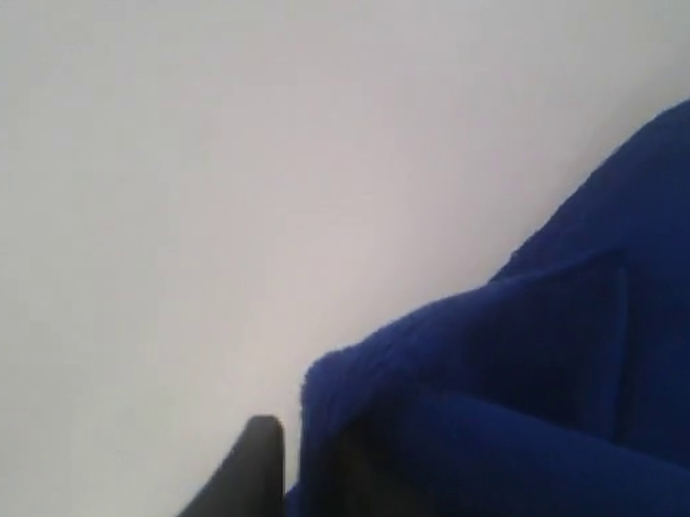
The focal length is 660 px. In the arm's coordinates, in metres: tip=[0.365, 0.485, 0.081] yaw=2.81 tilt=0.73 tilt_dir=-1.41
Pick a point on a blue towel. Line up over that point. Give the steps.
Blue towel: at (576, 403)
Where the gripper would land: (394, 472)
Error right in the picture ≈ 0.048 m
Error up in the picture ≈ 0.018 m
Picture right, in the arm's axes = (cos(yaw), sin(yaw)) = (cos(2.81), sin(2.81)) = (-0.946, 0.326)
Picture up, in the arm's axes = (-sin(yaw), cos(yaw)) = (-0.326, -0.946)
Move = error right × picture right + error up × picture up = 0.048 × (-0.946, 0.326) + 0.018 × (-0.326, -0.946) = (-0.051, -0.001) m
New position = tip + move = (0.365, 0.485) + (-0.051, -0.001) = (0.314, 0.484) m
Distance to move = √((-0.051)² + (-0.001)²) = 0.051 m
Lined up before moving (within 0.02 m)? 0.051 ≥ 0.02, so no
